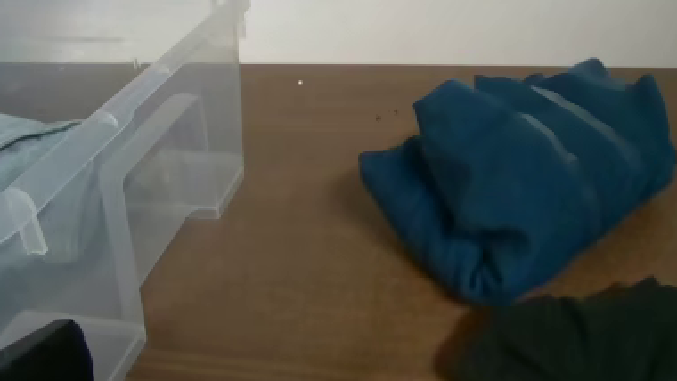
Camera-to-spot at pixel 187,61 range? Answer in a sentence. Looking through the camera, the spot at pixel 187,61 is about 0.318 meters away.
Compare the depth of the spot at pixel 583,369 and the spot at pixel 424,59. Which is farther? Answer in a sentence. Comparing how far the spot at pixel 583,369 and the spot at pixel 424,59 are from the camera, the farther is the spot at pixel 424,59.
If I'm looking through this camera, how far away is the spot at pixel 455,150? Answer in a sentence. From the look of it, the spot at pixel 455,150 is 0.291 meters from the camera.
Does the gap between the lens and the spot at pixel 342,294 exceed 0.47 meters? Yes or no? no
